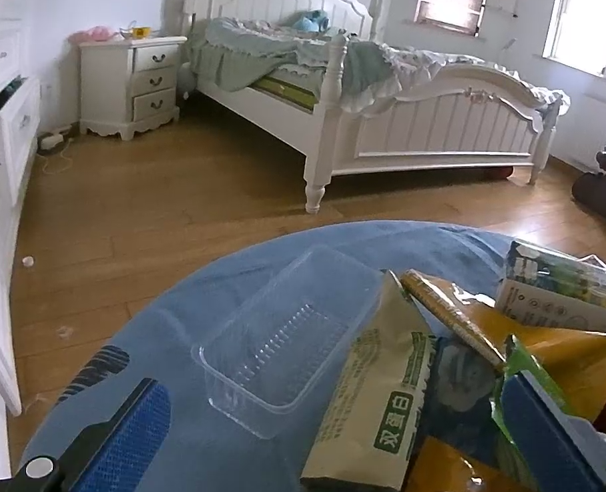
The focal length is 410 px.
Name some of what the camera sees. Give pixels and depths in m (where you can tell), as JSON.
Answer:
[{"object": "beige packet", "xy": [378, 407], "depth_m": 0.177}, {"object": "clear ribbed tray", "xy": [279, 347]}]

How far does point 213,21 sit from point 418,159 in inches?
77.32

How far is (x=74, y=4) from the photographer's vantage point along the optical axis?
72.55 inches

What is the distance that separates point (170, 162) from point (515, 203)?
1.942 meters

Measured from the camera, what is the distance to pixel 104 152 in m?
2.047

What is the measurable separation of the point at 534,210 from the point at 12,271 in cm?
255.5

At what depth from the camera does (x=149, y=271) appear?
1.211 metres

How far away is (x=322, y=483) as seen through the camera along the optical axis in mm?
154

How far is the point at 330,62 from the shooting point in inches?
53.32

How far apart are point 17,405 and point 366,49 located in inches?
60.72

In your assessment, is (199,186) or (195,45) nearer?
(199,186)

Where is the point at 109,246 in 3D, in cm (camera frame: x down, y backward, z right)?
(-0.4, -129.8, -66.1)

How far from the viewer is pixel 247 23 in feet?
9.087

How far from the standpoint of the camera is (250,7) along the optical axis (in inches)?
113.77

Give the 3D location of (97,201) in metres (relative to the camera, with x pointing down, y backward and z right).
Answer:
(-0.193, -1.563, -0.859)

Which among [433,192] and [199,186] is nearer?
[199,186]

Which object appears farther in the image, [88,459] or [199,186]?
[199,186]

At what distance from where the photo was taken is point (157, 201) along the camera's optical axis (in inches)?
63.39
